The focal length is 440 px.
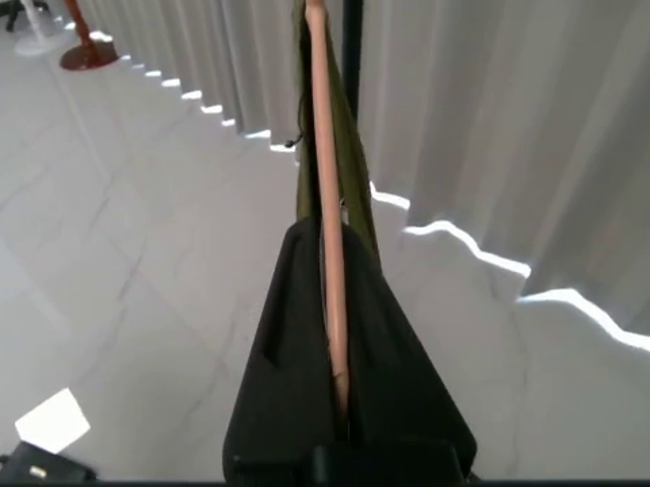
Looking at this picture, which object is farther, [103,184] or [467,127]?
[103,184]

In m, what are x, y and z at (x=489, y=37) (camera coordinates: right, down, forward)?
(0.380, -0.481, 1.057)

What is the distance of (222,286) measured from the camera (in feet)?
4.54

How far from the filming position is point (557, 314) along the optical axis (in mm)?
1304

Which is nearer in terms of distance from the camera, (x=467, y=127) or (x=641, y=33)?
(x=641, y=33)

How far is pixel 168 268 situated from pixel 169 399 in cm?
47.3

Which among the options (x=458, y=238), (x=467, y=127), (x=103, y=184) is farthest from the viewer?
(x=103, y=184)

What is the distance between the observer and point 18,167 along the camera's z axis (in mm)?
1868

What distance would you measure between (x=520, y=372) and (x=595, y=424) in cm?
18.4

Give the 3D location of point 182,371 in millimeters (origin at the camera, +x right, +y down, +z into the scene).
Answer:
(-395, 353, 1177)

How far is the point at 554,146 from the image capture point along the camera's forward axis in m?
1.10

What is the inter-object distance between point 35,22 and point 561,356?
3701 mm

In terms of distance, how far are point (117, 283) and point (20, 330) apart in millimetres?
312

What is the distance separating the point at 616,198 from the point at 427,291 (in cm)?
52.9

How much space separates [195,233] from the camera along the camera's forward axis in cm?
155.9

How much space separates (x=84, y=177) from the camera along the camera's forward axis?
5.931 ft

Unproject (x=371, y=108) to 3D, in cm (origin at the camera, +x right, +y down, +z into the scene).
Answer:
(15.0, -44.2, 146.2)

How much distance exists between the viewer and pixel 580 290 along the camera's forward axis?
1292mm

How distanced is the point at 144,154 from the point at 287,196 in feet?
2.45

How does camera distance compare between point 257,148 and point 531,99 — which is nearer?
point 531,99

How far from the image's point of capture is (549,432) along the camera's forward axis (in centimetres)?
106.9

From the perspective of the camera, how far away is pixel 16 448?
0.98 metres

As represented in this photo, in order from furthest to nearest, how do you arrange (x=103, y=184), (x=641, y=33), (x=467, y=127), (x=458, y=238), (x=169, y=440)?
(x=103, y=184), (x=458, y=238), (x=467, y=127), (x=169, y=440), (x=641, y=33)
